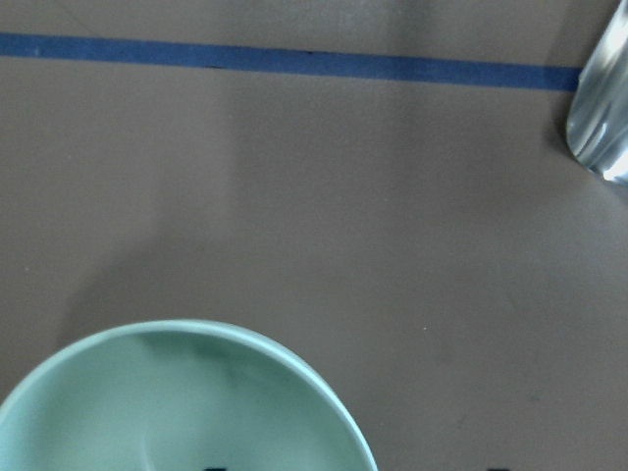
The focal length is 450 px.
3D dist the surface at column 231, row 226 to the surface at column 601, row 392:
18 cm.
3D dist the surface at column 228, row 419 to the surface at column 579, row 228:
17 cm.
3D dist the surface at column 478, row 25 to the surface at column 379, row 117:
6 cm.
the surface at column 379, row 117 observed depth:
19 cm.
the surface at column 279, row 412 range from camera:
19 cm.
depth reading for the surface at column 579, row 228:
19 cm.
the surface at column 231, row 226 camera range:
20 cm.
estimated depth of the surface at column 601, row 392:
20 cm.
